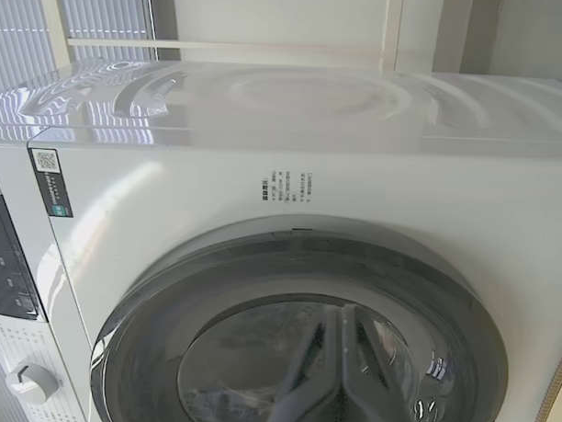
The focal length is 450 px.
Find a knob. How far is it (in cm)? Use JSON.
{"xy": [30, 382], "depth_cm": 48.4}
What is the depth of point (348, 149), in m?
0.392
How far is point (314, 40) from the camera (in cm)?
107.9
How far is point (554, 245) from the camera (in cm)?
45.4
